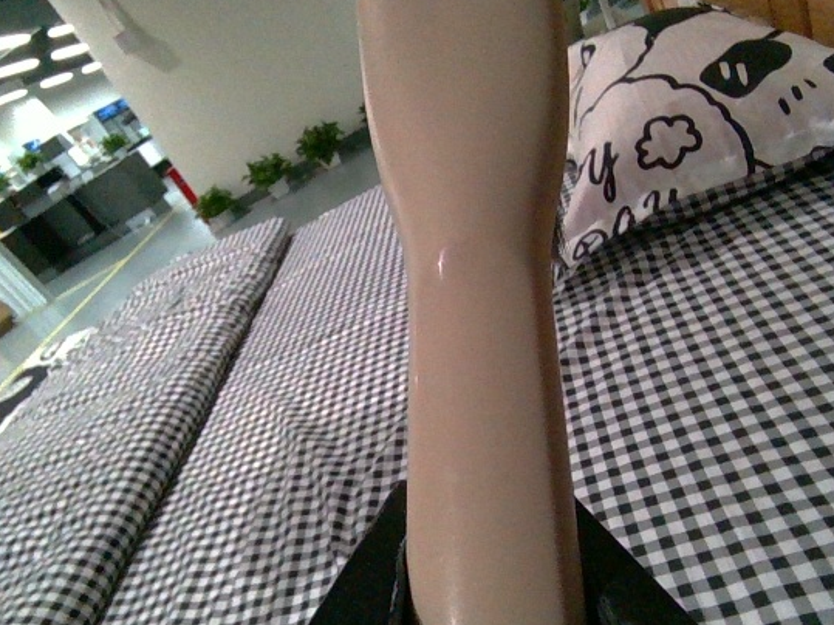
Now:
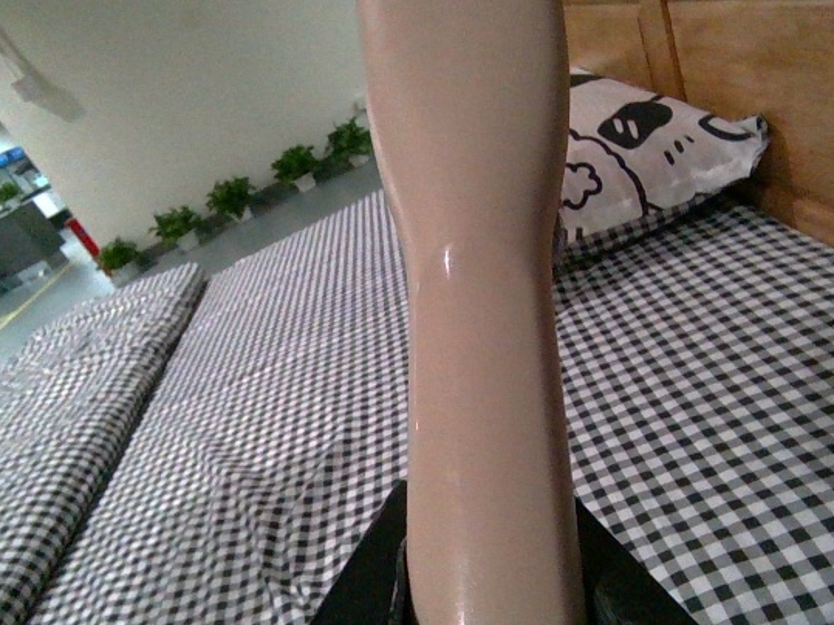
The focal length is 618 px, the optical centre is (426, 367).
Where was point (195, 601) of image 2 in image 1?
[270, 566]
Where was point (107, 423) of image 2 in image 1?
[195, 381]
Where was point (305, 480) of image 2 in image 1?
[376, 452]
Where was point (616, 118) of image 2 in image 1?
[723, 61]
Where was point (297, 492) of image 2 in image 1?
[368, 465]
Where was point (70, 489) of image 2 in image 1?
[162, 446]
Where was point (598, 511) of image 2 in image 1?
[674, 513]
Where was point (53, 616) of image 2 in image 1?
[147, 566]
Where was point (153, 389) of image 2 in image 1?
[239, 347]
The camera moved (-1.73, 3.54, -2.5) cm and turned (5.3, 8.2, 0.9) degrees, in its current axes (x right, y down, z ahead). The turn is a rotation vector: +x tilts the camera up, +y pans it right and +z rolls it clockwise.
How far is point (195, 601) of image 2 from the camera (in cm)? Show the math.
Same point in image 1: (270, 566)
Lens distortion: small
Without the rotation = (270, 566) rotated by (-5.3, -8.2, -0.9) degrees = (168, 646)
Shift in y = 646 - 601 = 45 px
Pixels from centre = 646 - 367 = 279 px
Depth = (focal length · move down - pixels from centre · move ahead) / shift = (618 · 3.54 - 279 · (-2.5)) / 45 = (2187.72 - (-697.5)) / 45 = 2885.22 / 45 = 64.1 cm
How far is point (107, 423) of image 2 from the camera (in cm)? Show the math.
Same point in image 1: (195, 381)
Lens distortion: small
Without the rotation = (195, 381) rotated by (-5.3, -8.2, -0.9) degrees = (86, 446)
Shift in y = 446 - 423 = 23 px
Pixels from centre = 446 - 367 = 79 px
Depth = (focal length · move down - pixels from centre · move ahead) / shift = (618 · 3.54 - 79 · (-2.5)) / 23 = (2187.72 - (-197.5)) / 23 = 2385.22 / 23 = 103.7 cm
